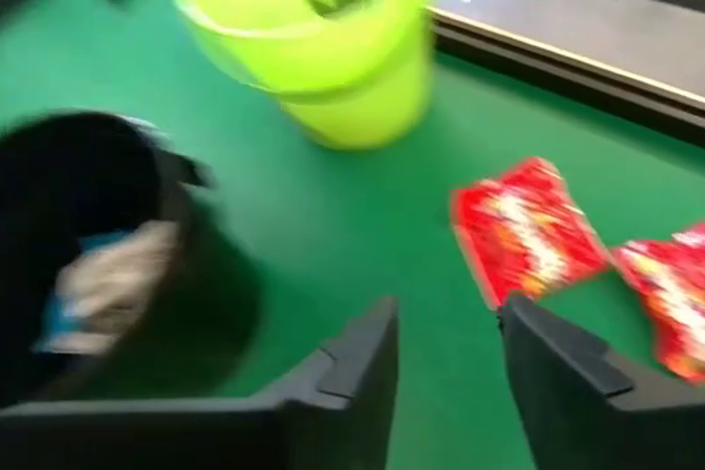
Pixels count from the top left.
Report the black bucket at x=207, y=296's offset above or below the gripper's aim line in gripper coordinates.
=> down: 4.1 cm
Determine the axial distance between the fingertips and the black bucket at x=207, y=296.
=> 8.2 cm
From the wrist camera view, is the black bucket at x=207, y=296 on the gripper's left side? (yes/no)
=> yes
